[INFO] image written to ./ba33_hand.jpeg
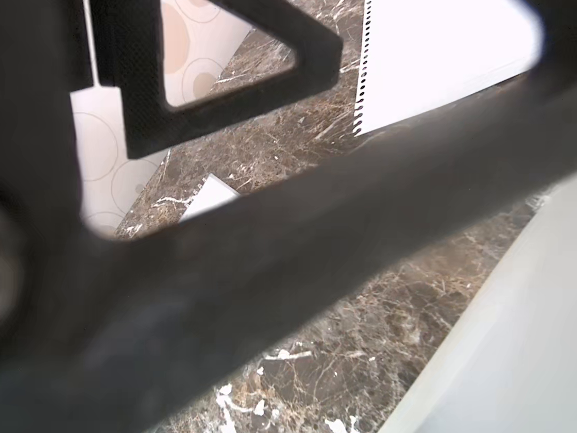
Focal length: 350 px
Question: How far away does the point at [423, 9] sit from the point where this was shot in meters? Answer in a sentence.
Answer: It's about 0.377 m away.

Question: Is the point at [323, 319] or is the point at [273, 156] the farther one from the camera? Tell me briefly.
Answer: Looks like the point at [273, 156].

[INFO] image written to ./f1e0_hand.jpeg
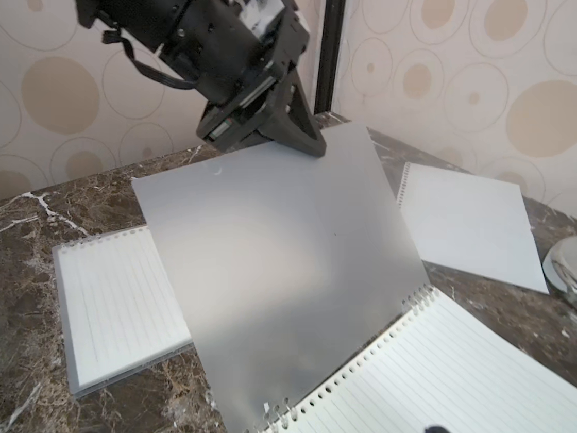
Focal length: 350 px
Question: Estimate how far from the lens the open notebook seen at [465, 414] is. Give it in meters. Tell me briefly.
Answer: 0.275 m from the camera.

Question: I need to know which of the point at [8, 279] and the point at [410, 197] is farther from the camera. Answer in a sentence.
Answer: It would be the point at [410, 197].

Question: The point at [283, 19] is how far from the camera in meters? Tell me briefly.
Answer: Approximately 0.255 m.

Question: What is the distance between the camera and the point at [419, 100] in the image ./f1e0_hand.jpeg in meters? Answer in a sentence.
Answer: I'd say 0.711 m.

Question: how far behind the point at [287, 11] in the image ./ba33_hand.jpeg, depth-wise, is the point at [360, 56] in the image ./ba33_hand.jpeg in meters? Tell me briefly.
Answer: 0.285 m, approximately.

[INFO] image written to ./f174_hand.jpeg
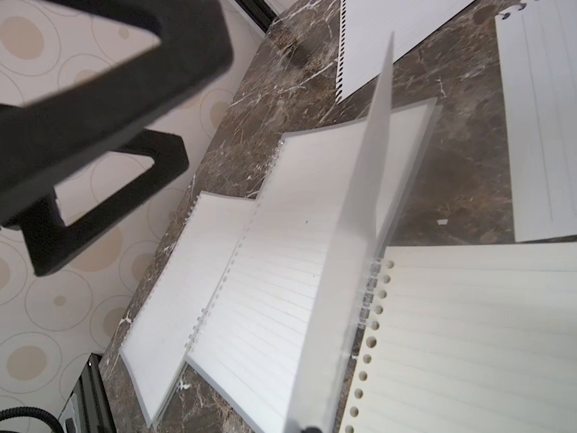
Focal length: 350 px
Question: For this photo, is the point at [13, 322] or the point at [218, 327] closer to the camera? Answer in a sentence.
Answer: The point at [218, 327] is the nearer one.

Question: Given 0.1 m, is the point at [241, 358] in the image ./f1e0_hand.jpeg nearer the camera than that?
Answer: No

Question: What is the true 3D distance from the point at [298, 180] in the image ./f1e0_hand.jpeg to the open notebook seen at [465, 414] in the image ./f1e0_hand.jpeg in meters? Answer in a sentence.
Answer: It comes to 0.223 m.

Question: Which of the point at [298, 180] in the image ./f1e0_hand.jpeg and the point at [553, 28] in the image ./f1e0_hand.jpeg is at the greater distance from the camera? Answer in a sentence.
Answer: It's the point at [553, 28] in the image ./f1e0_hand.jpeg.

